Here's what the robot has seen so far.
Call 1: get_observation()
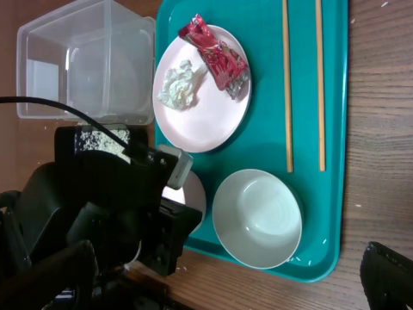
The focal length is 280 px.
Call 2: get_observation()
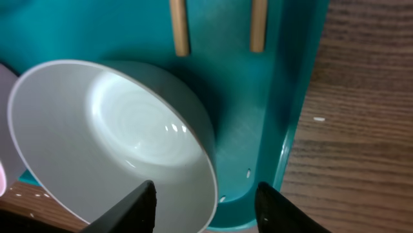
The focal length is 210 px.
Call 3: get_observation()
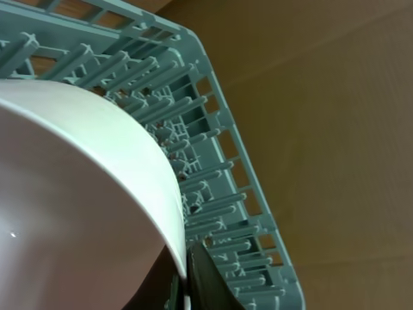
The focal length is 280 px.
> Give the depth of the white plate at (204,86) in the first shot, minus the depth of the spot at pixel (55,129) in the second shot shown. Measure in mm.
294 mm
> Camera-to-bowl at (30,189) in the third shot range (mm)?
~129 mm
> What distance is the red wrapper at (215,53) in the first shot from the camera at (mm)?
~372 mm
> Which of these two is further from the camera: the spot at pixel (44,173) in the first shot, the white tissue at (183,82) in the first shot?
the white tissue at (183,82) in the first shot
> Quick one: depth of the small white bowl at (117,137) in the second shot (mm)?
~158 mm
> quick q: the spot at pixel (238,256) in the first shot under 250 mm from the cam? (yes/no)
no
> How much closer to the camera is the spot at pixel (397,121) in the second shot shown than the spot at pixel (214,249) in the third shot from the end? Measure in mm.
312 mm
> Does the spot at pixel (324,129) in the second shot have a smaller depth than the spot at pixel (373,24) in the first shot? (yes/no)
yes
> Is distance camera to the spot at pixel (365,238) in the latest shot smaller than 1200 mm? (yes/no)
yes
